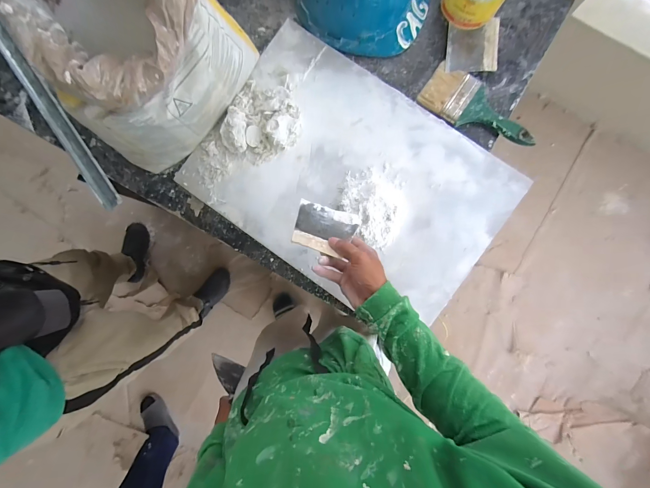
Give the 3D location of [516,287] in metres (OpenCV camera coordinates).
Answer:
(0.878, 0.198, 1.278)

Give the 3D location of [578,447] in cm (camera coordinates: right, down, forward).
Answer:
(119.3, 95.9, 131.7)

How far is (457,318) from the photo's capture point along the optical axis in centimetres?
139.3

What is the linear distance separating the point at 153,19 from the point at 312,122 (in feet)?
0.988

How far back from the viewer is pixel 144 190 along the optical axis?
595 mm

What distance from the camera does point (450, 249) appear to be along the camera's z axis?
0.547 meters

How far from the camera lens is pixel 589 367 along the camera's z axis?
1297mm

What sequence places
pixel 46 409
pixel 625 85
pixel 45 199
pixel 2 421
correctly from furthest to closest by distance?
pixel 45 199
pixel 625 85
pixel 46 409
pixel 2 421

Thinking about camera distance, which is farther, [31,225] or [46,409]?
[31,225]

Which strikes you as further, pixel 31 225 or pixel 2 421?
pixel 31 225

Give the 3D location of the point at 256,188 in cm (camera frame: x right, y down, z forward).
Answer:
(-14.1, -11.5, 57.3)

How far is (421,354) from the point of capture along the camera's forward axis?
360 millimetres

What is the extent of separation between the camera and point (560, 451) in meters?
1.274

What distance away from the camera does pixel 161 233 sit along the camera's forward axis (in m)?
1.397

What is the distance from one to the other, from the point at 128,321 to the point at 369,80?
794 mm

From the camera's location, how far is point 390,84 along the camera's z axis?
57.9cm

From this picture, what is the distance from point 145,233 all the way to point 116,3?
1.073 metres

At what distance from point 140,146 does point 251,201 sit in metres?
0.218

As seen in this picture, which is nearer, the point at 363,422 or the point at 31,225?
the point at 363,422

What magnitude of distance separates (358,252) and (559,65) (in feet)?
5.137

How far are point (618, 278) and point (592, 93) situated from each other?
2.794 ft

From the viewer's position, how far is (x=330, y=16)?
1.751ft

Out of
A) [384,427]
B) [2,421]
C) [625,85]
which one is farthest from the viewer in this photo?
[625,85]
